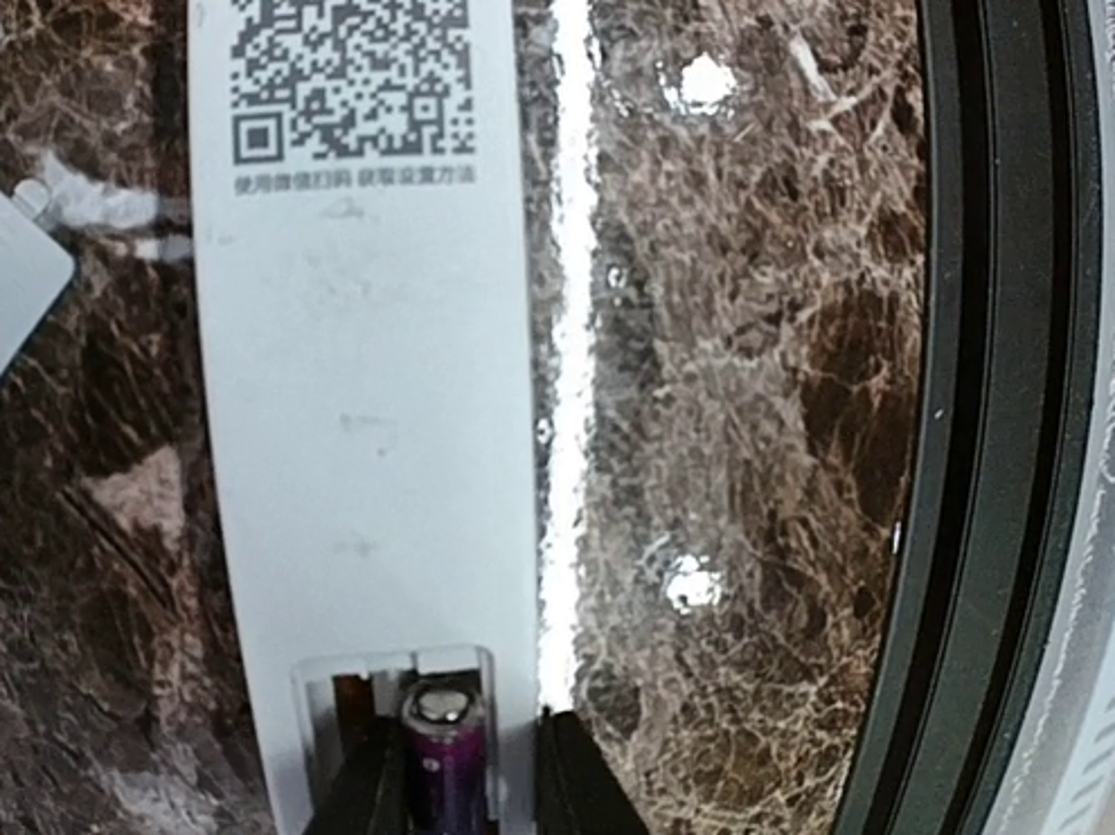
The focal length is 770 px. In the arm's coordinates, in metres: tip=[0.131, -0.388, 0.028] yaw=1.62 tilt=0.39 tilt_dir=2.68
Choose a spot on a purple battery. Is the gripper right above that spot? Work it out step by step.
Purple battery: pixel (442, 714)
Where the gripper would land: (452, 687)
Gap right in the image ≈ -0.006 m
Gap up in the image ≈ 0.009 m, ignoring height (the point only appears below the landing spot because of the viewpoint)
Image right, in the arm's axes = (cos(yaw), sin(yaw)) = (cos(1.62), sin(1.62)) = (-0.049, 0.999)
Image up, in the arm's axes = (-sin(yaw), cos(yaw)) = (-0.999, -0.049)
Move = gap right × image right + gap up × image up = -0.006 × (-0.049, 0.999) + 0.009 × (-0.999, -0.049) = (-0.009, -0.006) m
Goal = tip + move = (0.131, -0.388) + (-0.009, -0.006) = (0.122, -0.394) m
Distance to move = √((-0.009)² + (-0.006)²) = 0.011 m
Lined up (within 0.02 m)? 0.011 < 0.02, so yes
